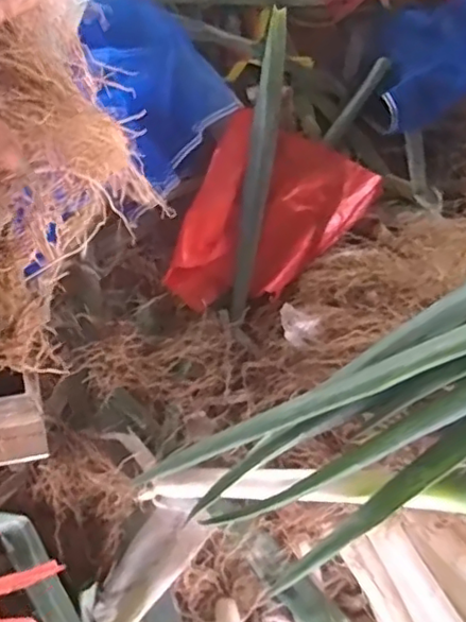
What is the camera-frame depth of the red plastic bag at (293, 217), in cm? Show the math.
Edge pixels: (284, 131), (196, 311)
Physical size across the line of sight ≈ 22.9 cm
Size in the image = √((284 − 196)² + (311 − 131)²) = 200 px
Focal length ≈ 630 px
Distance = focal length × physical size ÷ size in the image = 630 × 22.9 ÷ 200 = 72.1 cm
